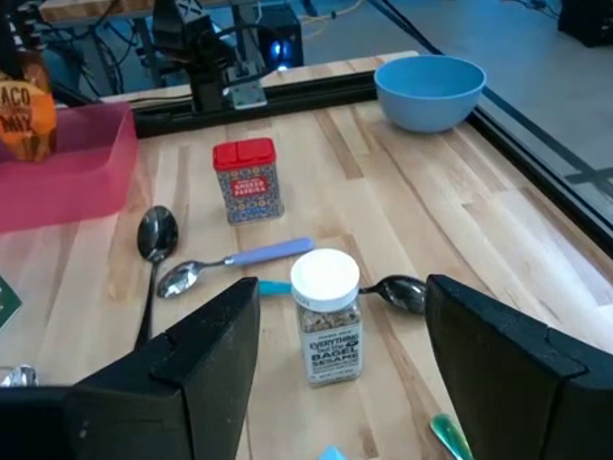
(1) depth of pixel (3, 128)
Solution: ~46.2 centimetres
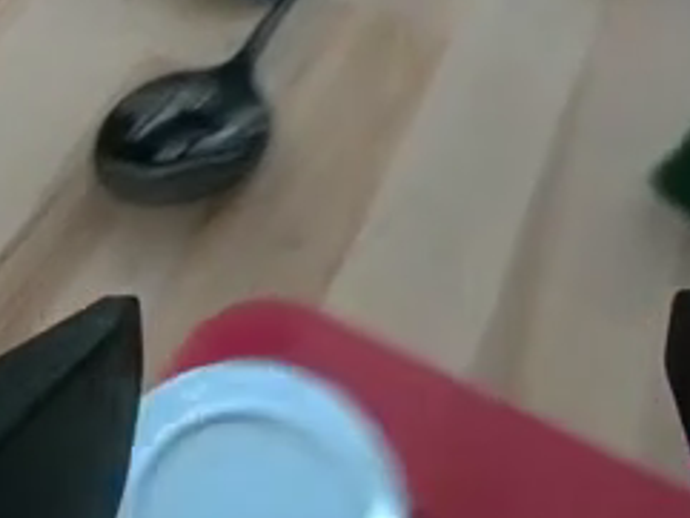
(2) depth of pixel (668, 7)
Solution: ~32.1 centimetres
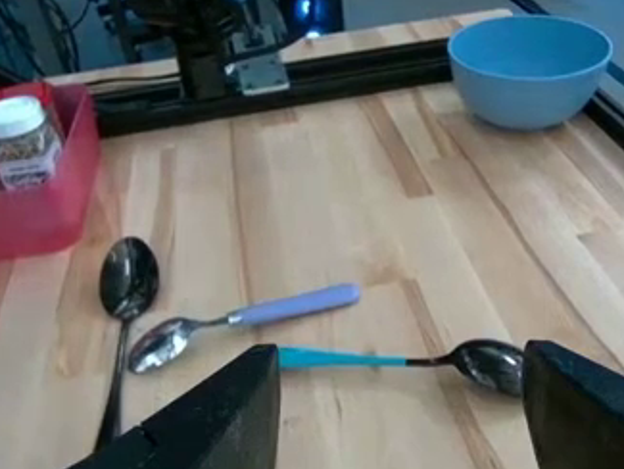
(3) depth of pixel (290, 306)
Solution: ~43.0 centimetres
